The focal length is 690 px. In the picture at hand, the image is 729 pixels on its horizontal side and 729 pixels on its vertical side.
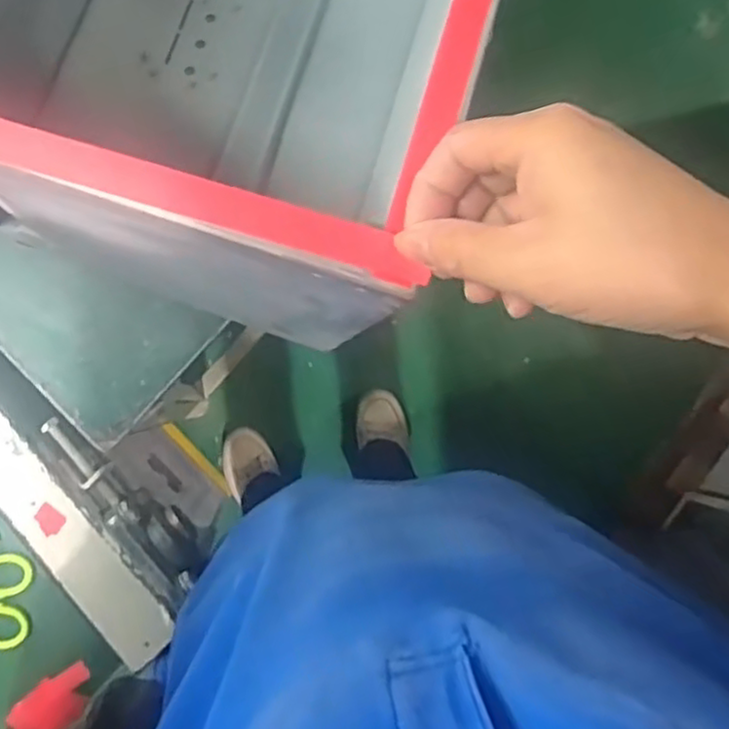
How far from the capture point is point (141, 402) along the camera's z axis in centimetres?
54.9

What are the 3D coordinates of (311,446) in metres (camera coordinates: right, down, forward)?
(-0.107, 0.126, 1.286)

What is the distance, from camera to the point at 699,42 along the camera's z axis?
1468mm

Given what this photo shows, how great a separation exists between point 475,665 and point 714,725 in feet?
0.221

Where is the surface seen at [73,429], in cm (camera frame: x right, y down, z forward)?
(-23.5, 4.7, 54.9)

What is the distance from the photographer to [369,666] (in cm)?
26.9

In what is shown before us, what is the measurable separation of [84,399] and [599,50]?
1.461m

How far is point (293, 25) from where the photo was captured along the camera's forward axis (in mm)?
562

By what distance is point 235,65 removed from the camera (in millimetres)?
560

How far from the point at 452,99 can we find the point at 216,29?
38.3cm

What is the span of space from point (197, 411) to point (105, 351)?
0.711 metres

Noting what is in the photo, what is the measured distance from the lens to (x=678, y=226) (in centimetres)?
19.7

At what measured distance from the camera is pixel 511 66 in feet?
5.343

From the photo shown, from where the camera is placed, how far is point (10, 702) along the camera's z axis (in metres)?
0.528

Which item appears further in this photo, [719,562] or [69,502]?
[719,562]

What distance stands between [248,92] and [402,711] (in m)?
0.469

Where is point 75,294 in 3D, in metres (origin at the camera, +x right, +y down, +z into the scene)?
(-0.240, -0.060, 0.542)

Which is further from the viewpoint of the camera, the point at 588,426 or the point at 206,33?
the point at 588,426

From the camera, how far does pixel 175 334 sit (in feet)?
1.775

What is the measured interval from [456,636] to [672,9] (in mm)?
1575
